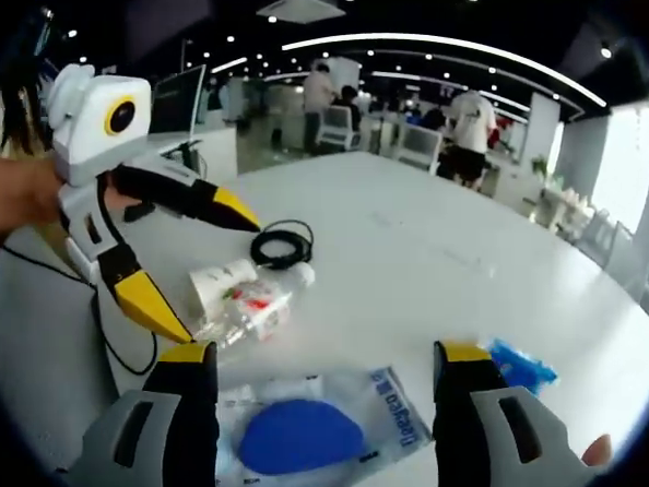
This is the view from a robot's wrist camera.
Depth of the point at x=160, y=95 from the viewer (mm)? Measured from the camera, the point at x=160, y=95 is 582 mm away.
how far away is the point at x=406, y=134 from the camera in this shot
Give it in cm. The point at x=406, y=134 is at a depth of 217.7 cm.
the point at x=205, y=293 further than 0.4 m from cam no
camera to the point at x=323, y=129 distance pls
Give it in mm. Along the camera's viewing axis, the point at x=323, y=129 is 2792 mm out.
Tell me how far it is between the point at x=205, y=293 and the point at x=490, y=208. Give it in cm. Between the point at x=205, y=293 and the point at x=490, y=208, the distance is 91.0 cm.
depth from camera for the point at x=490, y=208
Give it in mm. The point at x=490, y=208 appears at a camera distance of 704 mm.
